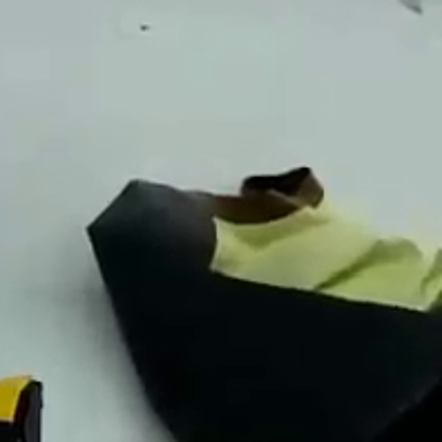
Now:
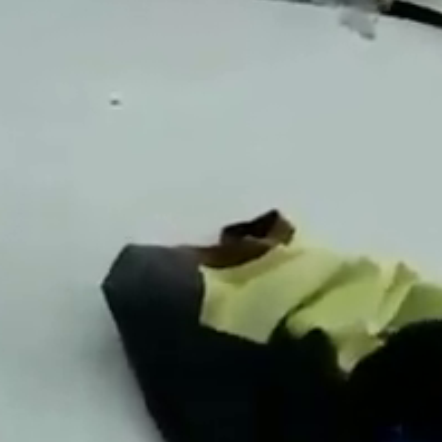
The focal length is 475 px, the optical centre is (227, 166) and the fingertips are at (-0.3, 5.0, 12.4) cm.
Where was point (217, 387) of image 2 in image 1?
[217, 362]
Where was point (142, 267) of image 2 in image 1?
[146, 208]
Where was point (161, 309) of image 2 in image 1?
[162, 259]
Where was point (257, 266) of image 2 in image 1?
[279, 228]
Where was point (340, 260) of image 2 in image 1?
[374, 237]
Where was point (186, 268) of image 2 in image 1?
[198, 218]
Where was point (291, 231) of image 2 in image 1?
[320, 193]
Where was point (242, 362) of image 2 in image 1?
[254, 332]
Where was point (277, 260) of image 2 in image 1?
[302, 224]
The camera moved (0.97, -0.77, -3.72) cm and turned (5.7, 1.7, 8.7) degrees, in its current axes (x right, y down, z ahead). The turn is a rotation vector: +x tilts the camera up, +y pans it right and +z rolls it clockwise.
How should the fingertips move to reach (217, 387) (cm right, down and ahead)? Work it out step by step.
In image 1: (217, 362)
Lens distortion: too large to triangulate
Depth ≈ 22.0 cm
Right of the camera ≈ -0.5 cm
Down from the camera ≈ 11.1 cm
Offset = (right, down, depth) - fingertips = (-0.5, 11.1, 22.0) - (-0.3, 5.0, 12.4) = (-0.2, 6.1, 9.6) cm
Would the fingertips close on that exact spot? no
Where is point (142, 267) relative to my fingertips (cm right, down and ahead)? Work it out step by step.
In image 1: (146, 208)
Lens distortion: small
Without the rotation = (146, 208) rotated by (-5.7, -1.7, -8.7) degrees = (141, 270)
Parallax in y = 270 - 267 = 3 px, too small to triangulate
Depth ≈ 28.0 cm
Right of the camera ≈ -5.2 cm
Down from the camera ≈ 6.1 cm
Offset = (right, down, depth) - fingertips = (-5.2, 6.1, 28.0) - (-0.3, 5.0, 12.4) = (-4.9, 1.1, 15.6) cm
Would the fingertips close on that exact spot? no
